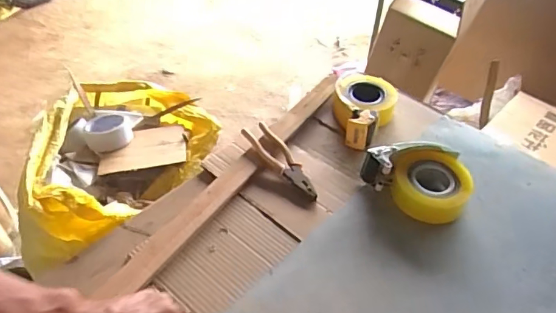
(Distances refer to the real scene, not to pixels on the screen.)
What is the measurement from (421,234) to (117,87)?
2.357 ft

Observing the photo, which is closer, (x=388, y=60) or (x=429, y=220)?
(x=429, y=220)

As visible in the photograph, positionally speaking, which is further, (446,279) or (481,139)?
(481,139)

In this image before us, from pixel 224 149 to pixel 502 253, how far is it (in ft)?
1.648

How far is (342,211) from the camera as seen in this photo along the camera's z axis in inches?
29.91

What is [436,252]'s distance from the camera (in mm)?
712

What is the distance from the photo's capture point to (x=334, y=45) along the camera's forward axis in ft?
8.247

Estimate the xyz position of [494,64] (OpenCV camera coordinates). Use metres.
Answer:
(0.886, -0.375, 1.909)

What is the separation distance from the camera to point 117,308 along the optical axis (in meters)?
0.408

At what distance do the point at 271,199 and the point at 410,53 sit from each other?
1.020 meters

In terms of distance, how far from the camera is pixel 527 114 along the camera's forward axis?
169.1cm

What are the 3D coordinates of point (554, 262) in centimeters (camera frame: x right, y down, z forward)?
(42.1, 16.2, 70.9)

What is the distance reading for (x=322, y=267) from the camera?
692 millimetres

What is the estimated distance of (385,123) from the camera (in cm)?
93.9

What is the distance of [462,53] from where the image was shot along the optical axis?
76.98 inches

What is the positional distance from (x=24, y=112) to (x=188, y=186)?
175.3cm

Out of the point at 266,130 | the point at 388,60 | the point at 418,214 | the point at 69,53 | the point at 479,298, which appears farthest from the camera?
the point at 69,53

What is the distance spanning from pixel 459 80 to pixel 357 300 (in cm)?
162.0

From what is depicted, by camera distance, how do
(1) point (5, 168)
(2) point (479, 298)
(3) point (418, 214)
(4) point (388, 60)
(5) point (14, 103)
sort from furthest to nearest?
(5) point (14, 103) → (1) point (5, 168) → (4) point (388, 60) → (3) point (418, 214) → (2) point (479, 298)

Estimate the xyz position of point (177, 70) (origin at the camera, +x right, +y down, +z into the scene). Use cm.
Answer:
(-51.2, -43.5, 237.1)

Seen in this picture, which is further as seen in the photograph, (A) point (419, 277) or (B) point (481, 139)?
(B) point (481, 139)

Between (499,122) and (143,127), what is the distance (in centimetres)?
127.6

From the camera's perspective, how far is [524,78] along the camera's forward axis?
1903 millimetres
